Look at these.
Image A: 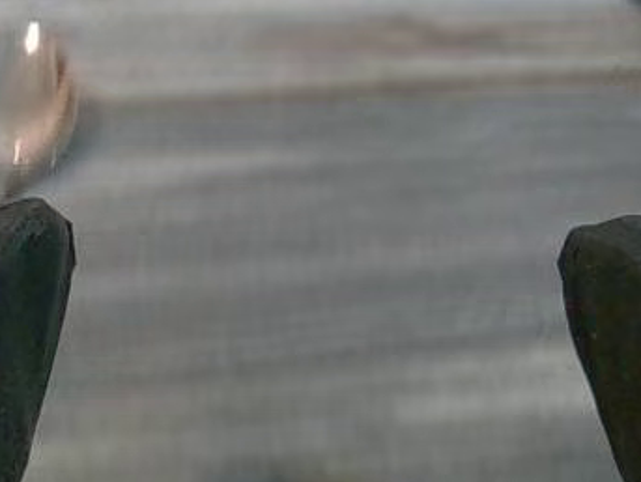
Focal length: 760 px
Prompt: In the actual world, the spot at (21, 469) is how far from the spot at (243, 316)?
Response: About 8.4 cm, straight-line.

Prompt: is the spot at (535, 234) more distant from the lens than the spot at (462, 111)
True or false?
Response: false

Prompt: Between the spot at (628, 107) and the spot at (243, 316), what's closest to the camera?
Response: The spot at (243, 316), by the look of it.

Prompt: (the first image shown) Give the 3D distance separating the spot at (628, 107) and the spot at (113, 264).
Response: That's roughly 17.5 cm.

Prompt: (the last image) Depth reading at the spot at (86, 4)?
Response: I'd estimate 30.8 cm.

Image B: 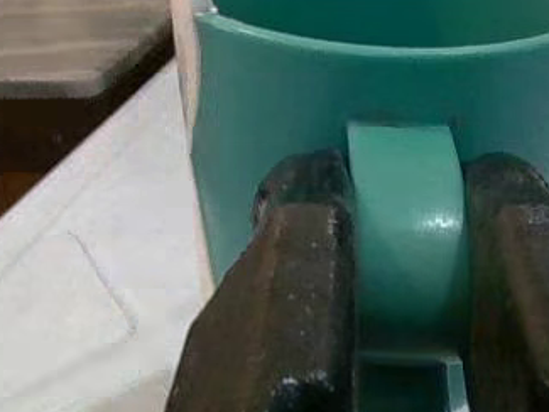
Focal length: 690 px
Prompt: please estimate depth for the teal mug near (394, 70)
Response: Roughly 9.2 cm from the viewpoint.

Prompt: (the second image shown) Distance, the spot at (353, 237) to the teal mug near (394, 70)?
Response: They're about 2.8 cm apart.

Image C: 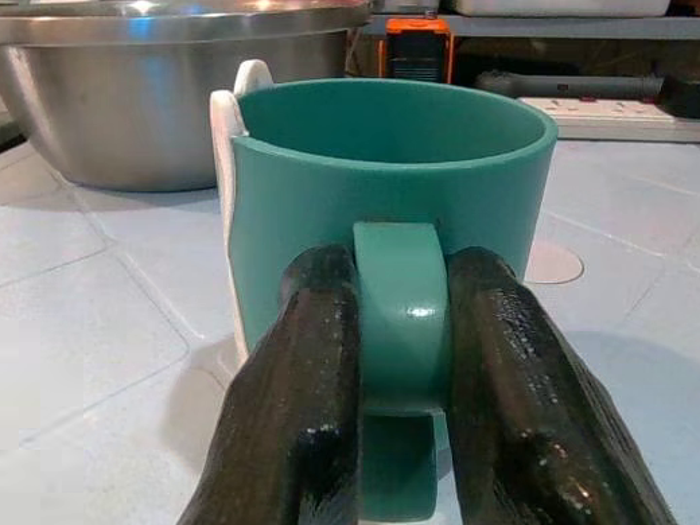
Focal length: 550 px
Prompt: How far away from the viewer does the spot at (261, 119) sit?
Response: The depth is 16.4 cm.

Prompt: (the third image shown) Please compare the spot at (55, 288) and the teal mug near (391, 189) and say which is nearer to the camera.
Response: The teal mug near (391, 189) is nearer the lens.

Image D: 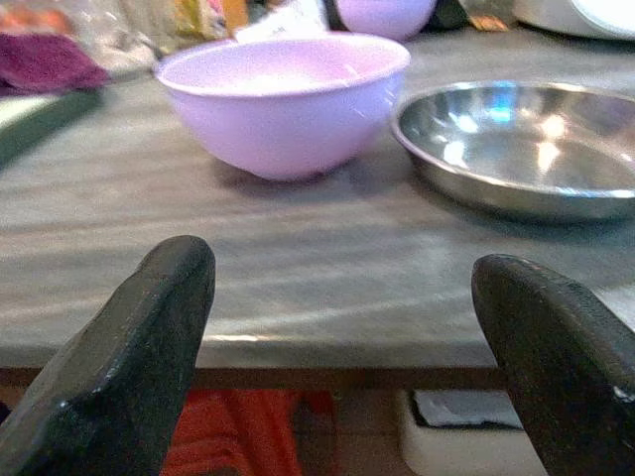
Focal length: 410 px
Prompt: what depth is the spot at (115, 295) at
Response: Around 7.0 cm.

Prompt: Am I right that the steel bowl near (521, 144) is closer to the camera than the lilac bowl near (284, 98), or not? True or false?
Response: false

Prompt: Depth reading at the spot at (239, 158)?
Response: The depth is 21.5 cm.

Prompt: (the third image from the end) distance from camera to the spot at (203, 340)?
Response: Around 6.5 cm.

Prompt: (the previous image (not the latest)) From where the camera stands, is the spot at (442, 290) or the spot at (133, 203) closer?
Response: The spot at (442, 290) is nearer.

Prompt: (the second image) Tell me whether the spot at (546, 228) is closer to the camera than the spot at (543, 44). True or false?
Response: true

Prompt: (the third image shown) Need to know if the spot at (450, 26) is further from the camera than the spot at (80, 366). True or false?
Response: true

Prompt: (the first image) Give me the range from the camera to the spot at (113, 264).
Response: It's 17.4 cm away.

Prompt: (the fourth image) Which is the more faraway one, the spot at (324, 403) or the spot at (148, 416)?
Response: It would be the spot at (324, 403).

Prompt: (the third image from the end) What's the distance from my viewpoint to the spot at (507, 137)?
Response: Its depth is about 10.2 cm.

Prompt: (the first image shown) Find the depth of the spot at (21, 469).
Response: Roughly 8.1 cm from the viewpoint.

